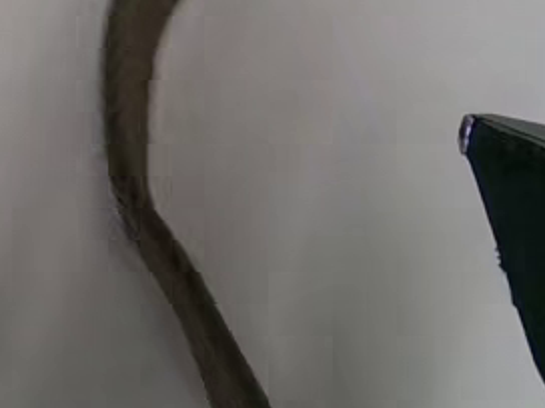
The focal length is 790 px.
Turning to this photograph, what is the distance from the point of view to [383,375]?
144mm

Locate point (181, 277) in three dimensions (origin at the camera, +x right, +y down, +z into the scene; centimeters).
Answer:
(-1.8, 1.4, 15.7)

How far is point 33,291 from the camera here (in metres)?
0.157

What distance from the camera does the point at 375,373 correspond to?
14.5 cm

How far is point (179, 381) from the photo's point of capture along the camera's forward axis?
152 mm

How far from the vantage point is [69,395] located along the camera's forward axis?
15.0 centimetres

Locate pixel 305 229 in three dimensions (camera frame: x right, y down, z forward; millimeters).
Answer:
(6, 4, 157)

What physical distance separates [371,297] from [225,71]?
5.7cm

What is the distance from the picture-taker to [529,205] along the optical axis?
92 millimetres

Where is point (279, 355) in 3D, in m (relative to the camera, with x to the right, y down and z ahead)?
(0.001, 0.028, 0.151)

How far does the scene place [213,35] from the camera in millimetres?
173

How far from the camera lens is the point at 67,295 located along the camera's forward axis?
6.20 inches

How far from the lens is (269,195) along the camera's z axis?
6.34 inches
